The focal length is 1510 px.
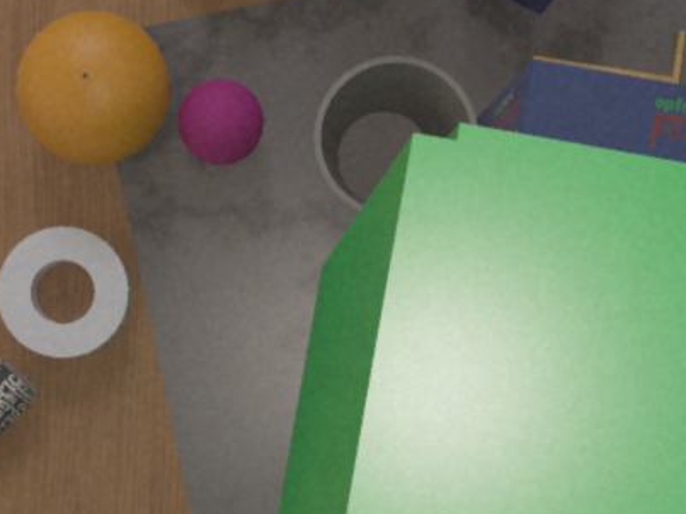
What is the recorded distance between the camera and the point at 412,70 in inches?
27.77

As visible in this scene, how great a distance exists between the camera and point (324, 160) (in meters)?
0.693

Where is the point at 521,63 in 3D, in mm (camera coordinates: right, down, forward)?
(91, -99, 780)

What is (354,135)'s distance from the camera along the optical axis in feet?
2.525

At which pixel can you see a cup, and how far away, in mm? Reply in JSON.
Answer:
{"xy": [382, 119], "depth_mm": 771}

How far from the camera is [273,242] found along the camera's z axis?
0.769 m

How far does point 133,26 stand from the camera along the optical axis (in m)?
0.723

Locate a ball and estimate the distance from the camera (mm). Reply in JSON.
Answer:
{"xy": [220, 121], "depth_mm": 728}

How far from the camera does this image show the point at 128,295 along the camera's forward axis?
0.749 m

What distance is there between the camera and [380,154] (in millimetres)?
770

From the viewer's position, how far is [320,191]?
0.771 m
